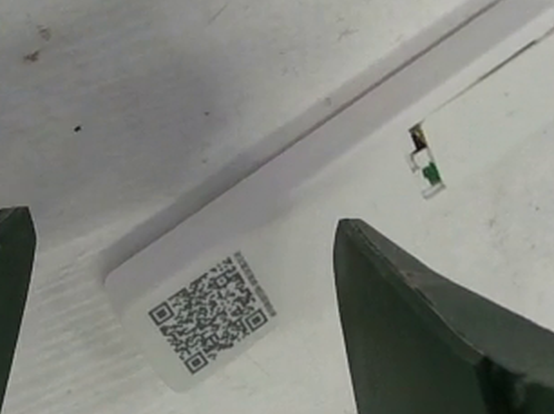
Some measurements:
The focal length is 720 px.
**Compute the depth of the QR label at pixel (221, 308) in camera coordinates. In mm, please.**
Approx. 187 mm.

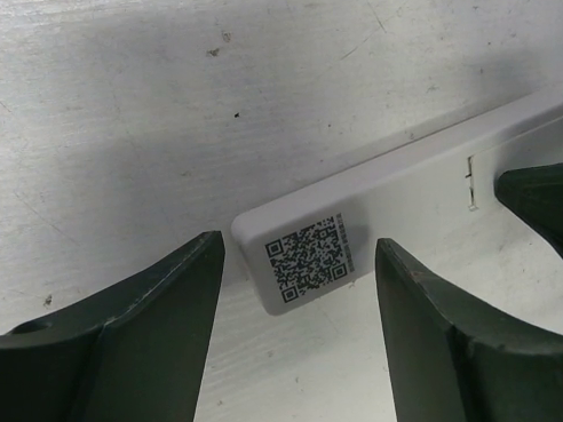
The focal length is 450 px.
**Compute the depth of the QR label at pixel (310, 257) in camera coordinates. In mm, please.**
Approx. 155 mm.

